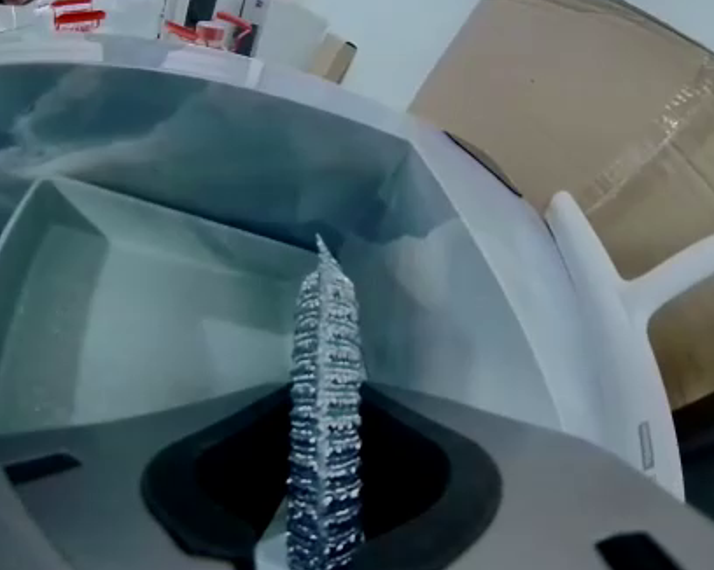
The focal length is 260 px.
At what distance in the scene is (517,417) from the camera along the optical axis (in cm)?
9.2

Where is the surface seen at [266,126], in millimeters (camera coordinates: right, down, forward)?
(-41, -74, 105)

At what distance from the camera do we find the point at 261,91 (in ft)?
0.297

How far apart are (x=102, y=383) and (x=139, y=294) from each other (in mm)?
54

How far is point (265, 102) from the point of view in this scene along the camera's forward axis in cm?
9.5

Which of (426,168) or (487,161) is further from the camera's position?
(487,161)

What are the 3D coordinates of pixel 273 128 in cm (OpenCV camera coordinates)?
(-3.9, -7.4, 10.7)

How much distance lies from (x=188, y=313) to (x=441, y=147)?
0.195 metres

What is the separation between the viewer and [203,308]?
152 millimetres

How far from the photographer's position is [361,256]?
0.177m

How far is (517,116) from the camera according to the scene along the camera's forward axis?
211mm

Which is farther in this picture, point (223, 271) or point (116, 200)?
point (223, 271)

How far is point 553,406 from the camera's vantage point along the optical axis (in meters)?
0.075

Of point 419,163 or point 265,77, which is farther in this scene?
point 419,163

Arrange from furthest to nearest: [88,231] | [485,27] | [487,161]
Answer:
[485,27] > [487,161] > [88,231]

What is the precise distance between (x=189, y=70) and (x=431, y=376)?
17.5cm

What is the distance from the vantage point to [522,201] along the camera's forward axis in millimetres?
190

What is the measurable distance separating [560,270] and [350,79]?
2.157 feet

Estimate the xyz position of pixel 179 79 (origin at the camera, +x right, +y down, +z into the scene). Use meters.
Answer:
(-0.071, -0.082, 0.073)

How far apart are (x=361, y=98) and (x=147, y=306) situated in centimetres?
18.2

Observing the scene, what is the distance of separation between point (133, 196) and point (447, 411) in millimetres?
200

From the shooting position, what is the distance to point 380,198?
6.27 inches

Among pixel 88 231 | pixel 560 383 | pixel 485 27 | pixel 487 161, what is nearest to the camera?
pixel 560 383
